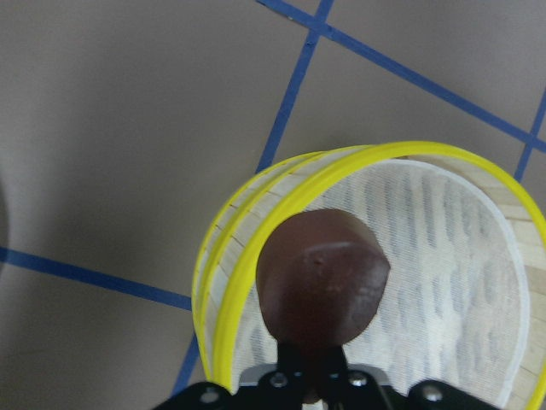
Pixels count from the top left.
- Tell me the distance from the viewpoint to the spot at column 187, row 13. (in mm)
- about 286 millimeters
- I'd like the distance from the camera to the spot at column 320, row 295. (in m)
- about 0.124 meters
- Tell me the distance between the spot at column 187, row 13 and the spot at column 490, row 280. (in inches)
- about 11.2 inches
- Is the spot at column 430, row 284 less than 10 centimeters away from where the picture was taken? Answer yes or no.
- no
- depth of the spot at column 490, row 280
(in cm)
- about 27.1 centimeters
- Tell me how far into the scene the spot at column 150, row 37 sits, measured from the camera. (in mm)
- about 281 millimeters
